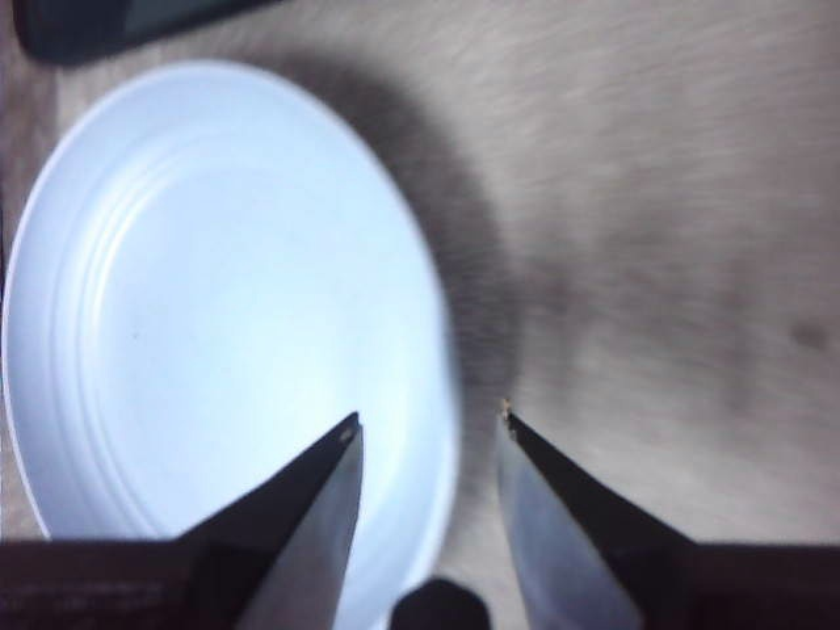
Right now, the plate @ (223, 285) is 12.0 cm from the gripper tips.
